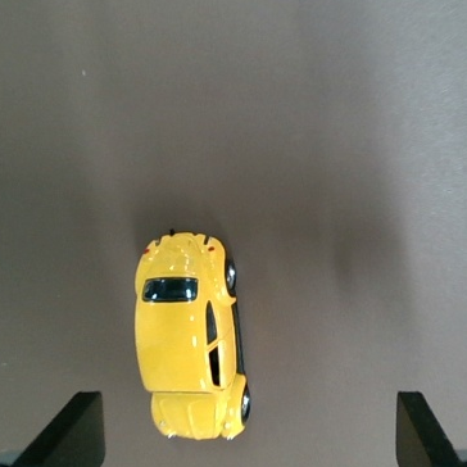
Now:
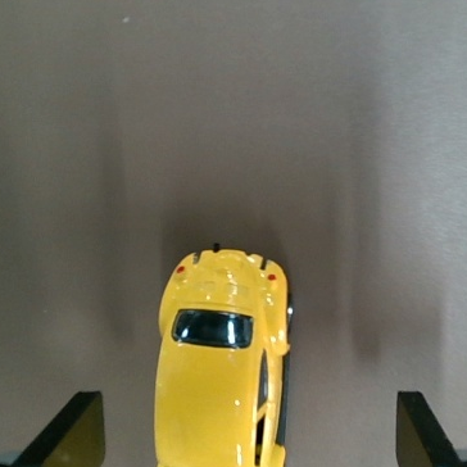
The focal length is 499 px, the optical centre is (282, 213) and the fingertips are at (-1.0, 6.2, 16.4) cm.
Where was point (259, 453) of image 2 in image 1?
[217, 376]
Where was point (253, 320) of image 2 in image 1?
[197, 281]
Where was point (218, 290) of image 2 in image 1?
[173, 263]
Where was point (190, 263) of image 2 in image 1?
[153, 246]
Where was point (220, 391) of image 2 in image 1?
[180, 334]
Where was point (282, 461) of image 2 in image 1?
[244, 384]
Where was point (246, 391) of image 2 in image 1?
[198, 332]
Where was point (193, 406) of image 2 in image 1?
[163, 346]
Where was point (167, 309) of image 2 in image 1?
[139, 280]
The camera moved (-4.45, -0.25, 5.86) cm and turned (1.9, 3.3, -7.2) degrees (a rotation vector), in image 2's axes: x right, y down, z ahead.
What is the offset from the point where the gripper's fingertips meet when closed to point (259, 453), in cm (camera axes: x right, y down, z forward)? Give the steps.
Match in image 1: (217, 376)
Lens distortion: small
Without the rotation = (217, 376) rotated by (-1.9, -3.3, 7.2) degrees = (165, 385)
Disparity in x = 165 - 259 = -94 px
Pixels from centre = 165 - 282 = -117 px
Depth = (focal length × move right - pixels from centre × move ahead) / disparity = (499 × (-4.45) - (-117) × 5.86) / (-94) = (-2220.55 - (-685.62)) / (-94) = -1534.93 / (-94) = 16.3 cm
Right of the camera = (x - centre x) × depth / focal length = (259 - 282) × 16.3 / 499 = -0.8 cm
Down from the camera = (y - centre y) × depth / focal length = (453 - 213) × 16.3 / 499 = 7.8 cm
Offset = (right, down, depth) - fingertips = (-0.8, 7.8, 16.3) - (-1.0, 6.2, 16.4) = (0.2, 1.6, -0.1) cm
Would closing now pinch that exact spot? maybe
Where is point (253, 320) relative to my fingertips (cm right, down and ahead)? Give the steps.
Match in image 1: (197, 281)
Lens distortion: small
Without the rotation = (197, 281) rotated by (-1.9, -3.3, 7.2) degrees = (158, 286)
Disparity in x = 158 - 253 = -95 px
Pixels from centre = 158 - 282 = -124 px
Depth = (focal length × move right - pixels from centre × move ahead) / disparity = (499 × (-4.45) - (-124) × 5.86) / (-95) = (-2220.55 - (-726.64)) / (-95) = -1493.91 / (-95) = 15.7 cm
Right of the camera = (x - centre x) × depth / focal length = (253 - 282) × 15.7 / 499 = -0.9 cm
Down from the camera = (y - centre y) × depth / focal length = (320 - 213) × 15.7 / 499 = 3.4 cm
Offset = (right, down, depth) - fingertips = (-0.9, 3.4, 15.7) - (-1.0, 6.2, 16.4) = (0.1, -2.8, -0.7) cm
Would closing now pinch that exact spot? no
